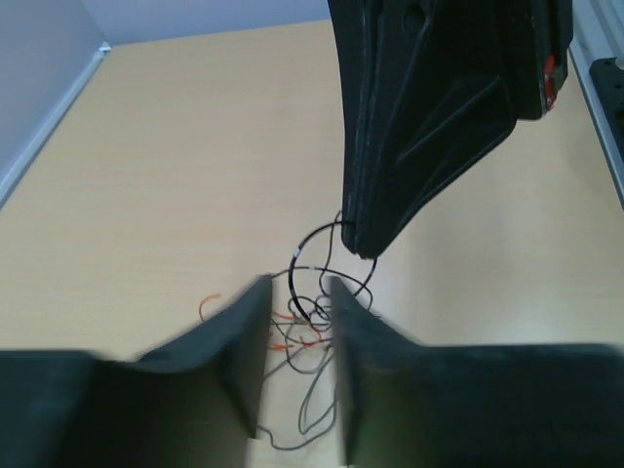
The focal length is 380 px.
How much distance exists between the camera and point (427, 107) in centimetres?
13.2

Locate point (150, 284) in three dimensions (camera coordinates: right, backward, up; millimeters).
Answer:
(-167, -386, -45)

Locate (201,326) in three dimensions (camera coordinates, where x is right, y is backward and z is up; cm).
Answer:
(-2.8, -9.4, -2.1)

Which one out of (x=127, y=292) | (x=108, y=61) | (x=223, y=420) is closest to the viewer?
(x=223, y=420)

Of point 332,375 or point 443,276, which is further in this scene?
point 443,276

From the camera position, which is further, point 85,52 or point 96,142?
point 85,52

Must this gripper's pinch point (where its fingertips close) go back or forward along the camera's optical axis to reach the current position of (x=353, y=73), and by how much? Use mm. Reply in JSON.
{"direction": "back", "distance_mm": 18}

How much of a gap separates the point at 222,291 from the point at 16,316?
233mm

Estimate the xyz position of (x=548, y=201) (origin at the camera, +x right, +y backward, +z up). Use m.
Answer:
(0.215, -0.347, 0.035)

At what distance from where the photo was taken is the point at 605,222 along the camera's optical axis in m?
0.326

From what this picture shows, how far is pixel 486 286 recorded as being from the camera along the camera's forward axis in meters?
0.317

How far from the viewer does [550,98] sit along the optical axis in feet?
0.459

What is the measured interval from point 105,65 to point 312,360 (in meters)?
0.633

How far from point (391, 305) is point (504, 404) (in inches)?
11.83

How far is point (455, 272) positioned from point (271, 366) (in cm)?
17.6

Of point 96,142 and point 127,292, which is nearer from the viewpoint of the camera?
point 127,292

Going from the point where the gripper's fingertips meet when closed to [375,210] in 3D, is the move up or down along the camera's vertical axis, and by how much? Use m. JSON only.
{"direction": "up", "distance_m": 0.027}

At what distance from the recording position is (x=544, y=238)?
32.9 centimetres

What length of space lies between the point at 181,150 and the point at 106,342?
24.9cm

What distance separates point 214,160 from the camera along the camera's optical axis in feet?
1.523

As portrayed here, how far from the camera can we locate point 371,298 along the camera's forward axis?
331 mm

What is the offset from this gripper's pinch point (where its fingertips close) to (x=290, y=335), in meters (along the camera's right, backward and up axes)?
(-0.015, -0.178, -0.067)

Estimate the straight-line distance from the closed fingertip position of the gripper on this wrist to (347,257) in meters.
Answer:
0.210

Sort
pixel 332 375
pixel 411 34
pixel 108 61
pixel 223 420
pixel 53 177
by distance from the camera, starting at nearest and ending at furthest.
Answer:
pixel 223 420 < pixel 411 34 < pixel 332 375 < pixel 53 177 < pixel 108 61

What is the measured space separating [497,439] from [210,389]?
0.044 meters

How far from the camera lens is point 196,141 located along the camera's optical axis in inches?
19.31

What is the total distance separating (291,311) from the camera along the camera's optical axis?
1.112 ft
